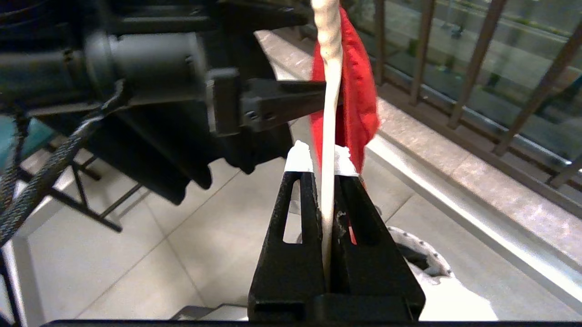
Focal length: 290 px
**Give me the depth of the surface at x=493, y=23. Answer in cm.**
I'd say 53 cm.

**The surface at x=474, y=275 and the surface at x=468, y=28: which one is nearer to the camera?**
Closer: the surface at x=468, y=28

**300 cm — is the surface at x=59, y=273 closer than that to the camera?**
yes

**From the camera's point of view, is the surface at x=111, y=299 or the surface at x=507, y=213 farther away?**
The surface at x=111, y=299 is farther.

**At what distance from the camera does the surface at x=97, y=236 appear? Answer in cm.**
The surface at x=97, y=236 sits about 144 cm away.

